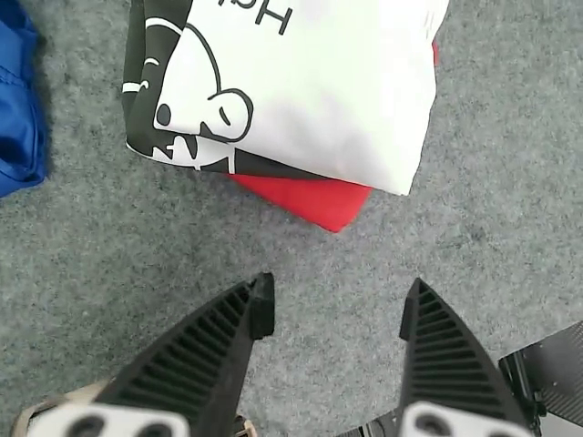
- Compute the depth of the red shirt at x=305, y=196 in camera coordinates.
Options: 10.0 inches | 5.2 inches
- 10.0 inches
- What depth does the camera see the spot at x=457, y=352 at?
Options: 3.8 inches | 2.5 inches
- 3.8 inches
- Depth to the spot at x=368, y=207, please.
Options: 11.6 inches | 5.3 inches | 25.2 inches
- 11.6 inches
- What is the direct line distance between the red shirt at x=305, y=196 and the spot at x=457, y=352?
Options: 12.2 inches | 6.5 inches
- 6.5 inches
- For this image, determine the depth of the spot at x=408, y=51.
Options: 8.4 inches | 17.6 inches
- 8.4 inches
